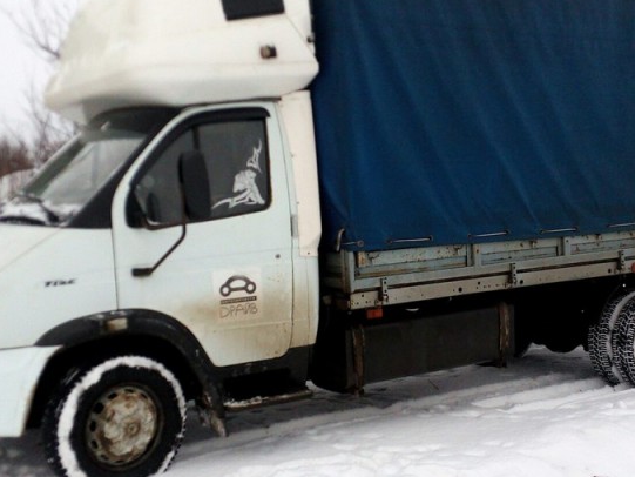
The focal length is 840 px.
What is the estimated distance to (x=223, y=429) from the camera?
18.7 ft

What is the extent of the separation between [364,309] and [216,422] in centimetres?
139

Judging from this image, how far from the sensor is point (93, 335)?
527cm

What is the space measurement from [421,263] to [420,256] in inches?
2.2

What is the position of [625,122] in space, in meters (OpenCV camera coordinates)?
(2.71, -1.02, 7.35)

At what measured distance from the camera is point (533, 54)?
6.84m

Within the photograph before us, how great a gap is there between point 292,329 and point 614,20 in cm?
398

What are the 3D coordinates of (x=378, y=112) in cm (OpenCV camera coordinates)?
(44, -91, 611)

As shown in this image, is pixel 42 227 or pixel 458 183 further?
pixel 458 183

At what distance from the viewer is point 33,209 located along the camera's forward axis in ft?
18.7

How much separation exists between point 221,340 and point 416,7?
2.81 m

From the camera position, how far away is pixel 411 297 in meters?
6.25

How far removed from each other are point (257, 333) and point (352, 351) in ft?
2.69

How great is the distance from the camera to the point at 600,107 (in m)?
7.22

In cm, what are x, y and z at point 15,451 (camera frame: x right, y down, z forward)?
(-223, 158, 633)

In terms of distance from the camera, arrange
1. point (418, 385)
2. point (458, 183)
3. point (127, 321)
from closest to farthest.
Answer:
point (127, 321) < point (458, 183) < point (418, 385)

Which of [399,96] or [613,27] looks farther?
[613,27]

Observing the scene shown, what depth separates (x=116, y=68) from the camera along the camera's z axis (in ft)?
18.5

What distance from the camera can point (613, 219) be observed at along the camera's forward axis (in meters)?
7.28

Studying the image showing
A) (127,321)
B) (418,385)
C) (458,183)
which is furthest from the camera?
(418,385)

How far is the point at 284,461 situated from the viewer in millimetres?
5793

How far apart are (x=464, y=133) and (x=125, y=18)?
8.60 ft

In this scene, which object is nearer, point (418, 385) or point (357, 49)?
point (357, 49)
